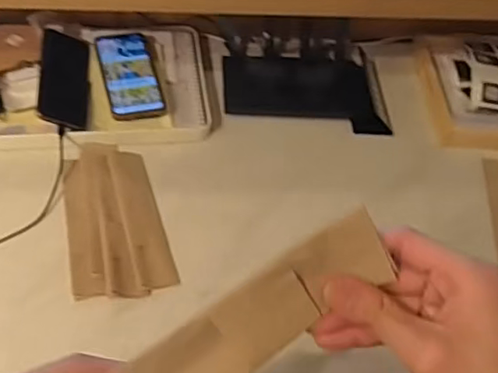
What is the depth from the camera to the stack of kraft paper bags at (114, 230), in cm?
72.4
